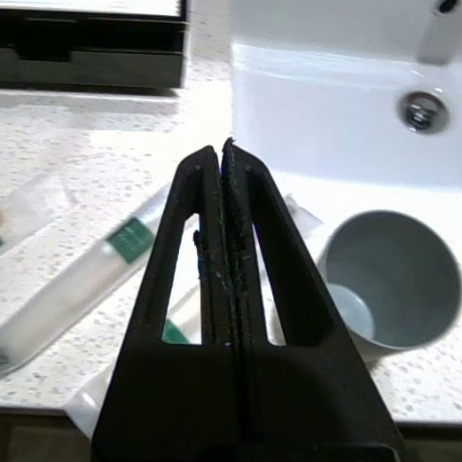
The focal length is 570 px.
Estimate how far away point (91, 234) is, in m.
0.424
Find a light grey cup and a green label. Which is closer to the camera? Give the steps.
Light grey cup: pixel (390, 270), depth ≈ 34.6 cm
Green label: pixel (130, 239), depth ≈ 40.5 cm
Compare the depths: 34.6 < 40.5
Answer: light grey cup
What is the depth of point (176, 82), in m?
0.468
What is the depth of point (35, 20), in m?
0.430
